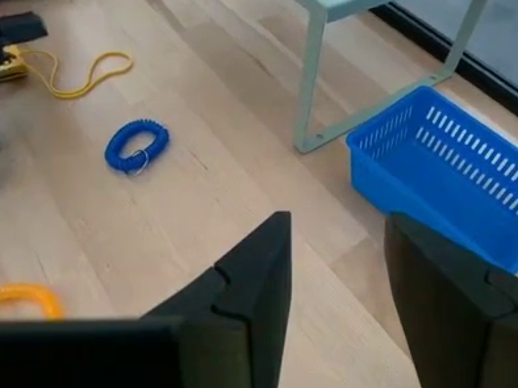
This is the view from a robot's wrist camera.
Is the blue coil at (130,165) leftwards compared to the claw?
yes

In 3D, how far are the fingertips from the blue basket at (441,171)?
12.4 inches

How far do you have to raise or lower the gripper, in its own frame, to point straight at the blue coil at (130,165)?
3.0 inches down

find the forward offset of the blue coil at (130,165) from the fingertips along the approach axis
9.4 inches

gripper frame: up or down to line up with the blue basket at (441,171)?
down

